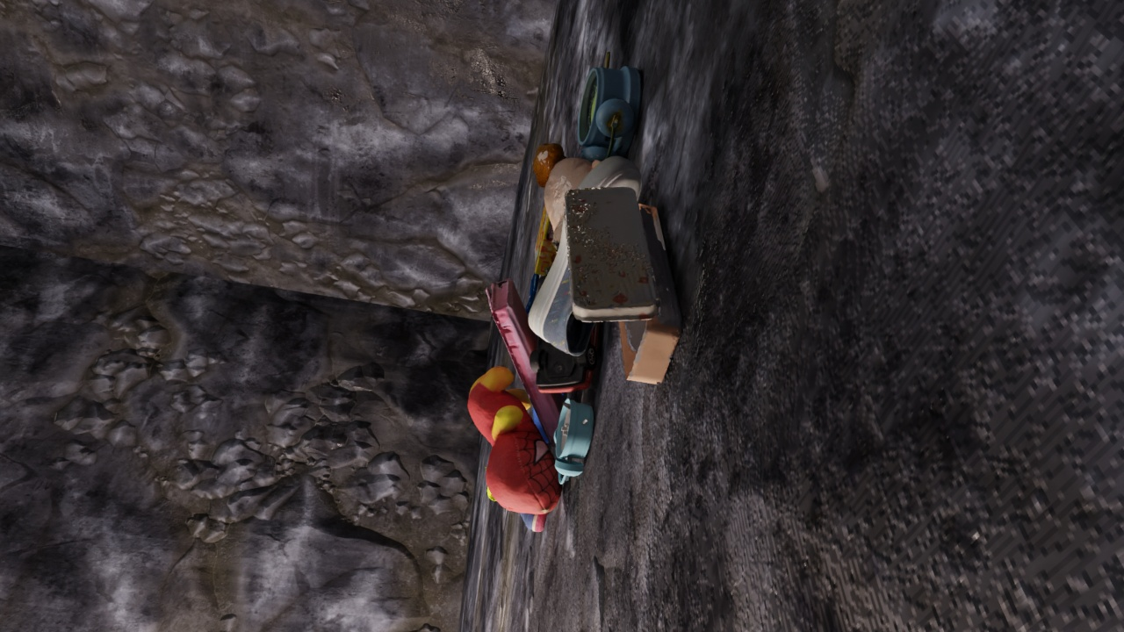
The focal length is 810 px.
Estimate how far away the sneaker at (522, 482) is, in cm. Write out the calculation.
Edge pixels: (534, 432), (534, 532)
Actual size across the view ≈ 15.5 cm
Apparent size = 532 − 432 = 100 px
Depth = focal length × actual size ÷ apparent size = 810 × 15.5 ÷ 100 = 125.5 cm
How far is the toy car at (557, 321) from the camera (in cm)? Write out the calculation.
Edge pixels: (558, 256), (567, 391)
Actual size across the view ≈ 17.4 cm
Apparent size = √((567 − 558)² + (391 − 256)²) = 135 px
Depth = focal length × actual size ÷ apparent size = 810 × 17.4 ÷ 135 = 104.4 cm
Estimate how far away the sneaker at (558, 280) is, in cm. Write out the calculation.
Edge pixels: (617, 156), (550, 345)
Actual size across the view ≈ 22.4 cm
Apparent size = √((617 − 550)² + (345 − 156)²) = 201 px
Depth = focal length × actual size ÷ apparent size = 810 × 22.4 ÷ 201 = 90.3 cm
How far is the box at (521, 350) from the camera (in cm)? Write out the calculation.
Edge pixels: (493, 283), (553, 435)
Actual size across the view ≈ 22.4 cm
Apparent size = √((553 − 493)² + (435 − 283)²) = 163 px
Depth = focal length × actual size ÷ apparent size = 810 × 22.4 ÷ 163 = 111.3 cm
